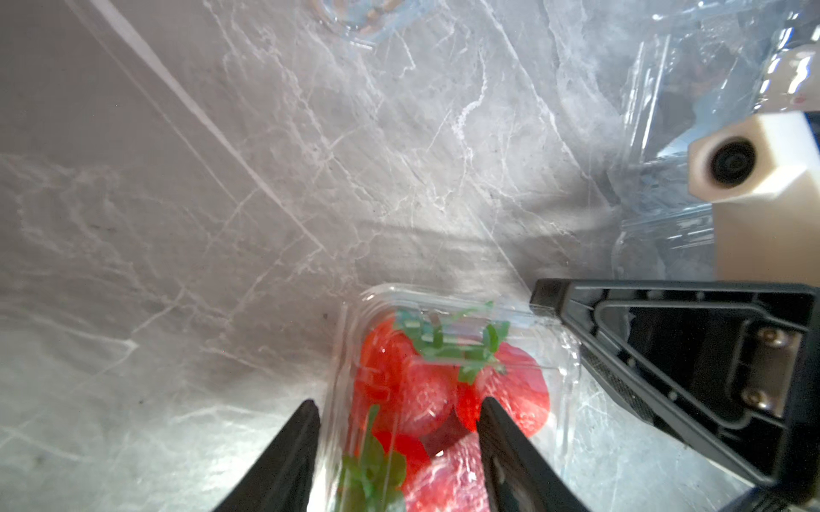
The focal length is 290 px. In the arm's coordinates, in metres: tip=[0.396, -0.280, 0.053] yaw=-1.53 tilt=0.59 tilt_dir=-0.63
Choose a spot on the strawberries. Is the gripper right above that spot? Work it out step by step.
Strawberries: pixel (417, 398)
Spot straight below the gripper: (403, 413)
Offset right in the picture ≈ 0.002 m
Offset up in the picture ≈ 0.008 m
Picture right, in the arm's axes = (cos(yaw), sin(yaw)) = (cos(-1.53), sin(-1.53)) = (0.041, -0.999)
Picture up, in the arm's axes = (-sin(yaw), cos(yaw)) = (0.999, 0.041)
Move = offset right * picture right + offset up * picture up = 0.002 * (0.041, -0.999) + 0.008 * (0.999, 0.041) = (0.008, -0.002) m
Goal = tip + move = (0.396, -0.280) + (0.008, -0.002) = (0.404, -0.282) m
Distance to move = sqrt(0.008^2 + (-0.002)^2) = 0.008 m
Lined up (within 0.02 m)? 0.008 < 0.02, so yes
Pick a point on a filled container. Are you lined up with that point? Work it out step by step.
Filled container: pixel (443, 294)
Spot straight below the gripper: (403, 413)
Offset right in the picture ≈ 0.036 m
Offset up in the picture ≈ 0.030 m
Picture right, in the arm's axes = (cos(yaw), sin(yaw)) = (cos(-1.53), sin(-1.53)) = (0.041, -0.999)
Picture up, in the arm's axes = (-sin(yaw), cos(yaw)) = (0.999, 0.041)
Move = offset right * picture right + offset up * picture up = 0.036 * (0.041, -0.999) + 0.030 * (0.999, 0.041) = (0.031, -0.035) m
Goal = tip + move = (0.396, -0.280) + (0.031, -0.035) = (0.427, -0.315) m
Distance to move = sqrt(0.031^2 + (-0.035)^2) = 0.047 m
Lined up (within 0.02 m)? 0.047 >= 0.02, so no
